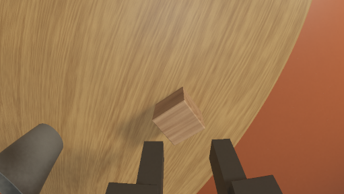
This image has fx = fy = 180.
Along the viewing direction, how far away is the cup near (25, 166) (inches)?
4.7
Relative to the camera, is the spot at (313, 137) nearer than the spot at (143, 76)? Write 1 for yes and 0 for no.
0
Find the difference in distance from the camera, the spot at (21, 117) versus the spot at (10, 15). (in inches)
2.1
